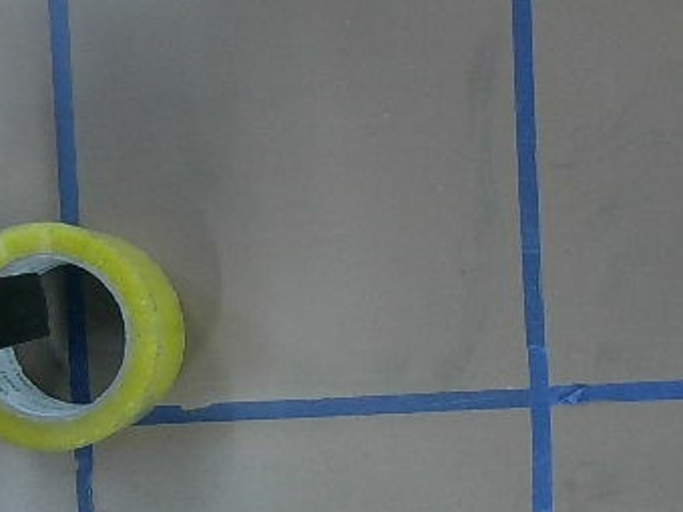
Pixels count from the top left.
So how far away from us is the spot at (461, 247) in this picture, in centimeters? Just the number.
48.5
Could you tell me how far apart the spot at (473, 183) and the spot at (551, 175) really are, in centimeters? Just the number.
4.0
How far off is the spot at (31, 500) from whoever took this picture, in centimeters? Just the number.
49.8
What is the distance between the camera and the spot at (473, 183), in centimeters? Just the number.
48.5
